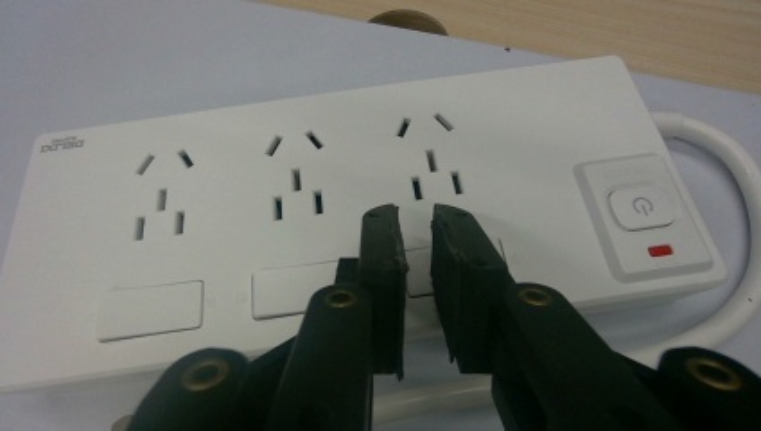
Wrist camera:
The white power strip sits 11.9 cm from the camera.
